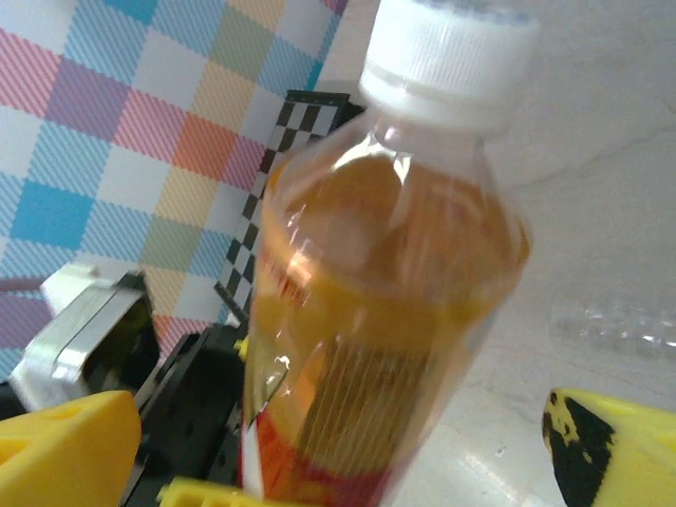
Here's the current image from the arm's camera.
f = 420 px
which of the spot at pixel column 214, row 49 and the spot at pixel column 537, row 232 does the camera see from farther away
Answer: The spot at pixel column 214, row 49.
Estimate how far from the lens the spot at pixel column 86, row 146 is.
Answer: About 59.0 centimetres.
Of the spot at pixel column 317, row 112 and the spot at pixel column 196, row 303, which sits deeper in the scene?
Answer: The spot at pixel column 196, row 303.
